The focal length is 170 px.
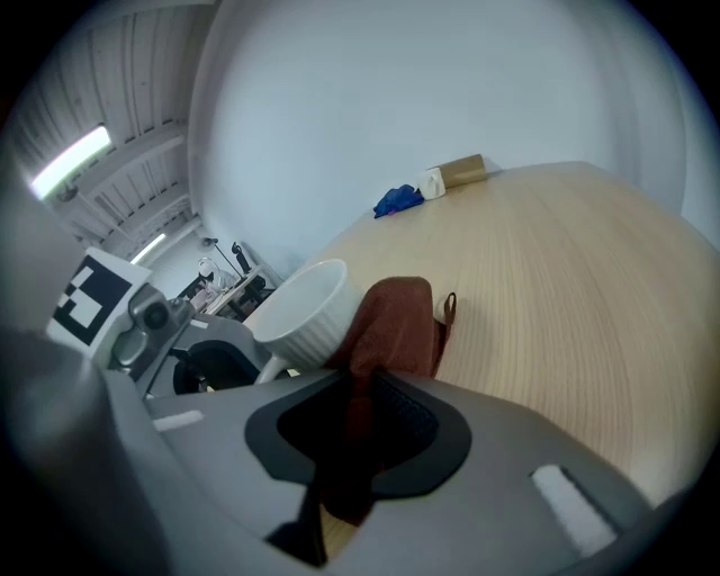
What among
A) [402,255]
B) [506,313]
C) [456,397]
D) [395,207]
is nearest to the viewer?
[456,397]

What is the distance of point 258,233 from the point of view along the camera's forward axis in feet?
6.158

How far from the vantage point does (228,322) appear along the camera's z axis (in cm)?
12.4

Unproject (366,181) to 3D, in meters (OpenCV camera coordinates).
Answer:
(0.027, -0.556, 0.821)

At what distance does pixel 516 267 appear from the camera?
6.28 inches

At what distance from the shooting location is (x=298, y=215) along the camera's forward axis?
129.2cm

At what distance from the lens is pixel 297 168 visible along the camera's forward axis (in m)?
0.966

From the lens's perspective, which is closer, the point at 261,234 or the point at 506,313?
the point at 506,313

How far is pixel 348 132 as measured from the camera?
25.92 inches

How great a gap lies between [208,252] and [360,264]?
1524 millimetres

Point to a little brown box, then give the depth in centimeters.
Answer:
(459, 171), 48.3 centimeters

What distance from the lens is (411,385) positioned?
0.255 ft

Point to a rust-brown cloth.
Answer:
(397,322)

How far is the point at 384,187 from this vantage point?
0.794 m

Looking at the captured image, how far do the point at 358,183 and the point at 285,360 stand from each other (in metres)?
0.970

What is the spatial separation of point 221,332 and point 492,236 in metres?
0.361

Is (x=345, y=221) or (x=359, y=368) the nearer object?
(x=359, y=368)

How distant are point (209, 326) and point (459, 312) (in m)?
0.231

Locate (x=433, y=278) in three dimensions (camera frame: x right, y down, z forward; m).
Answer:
(0.099, -0.010, 0.221)
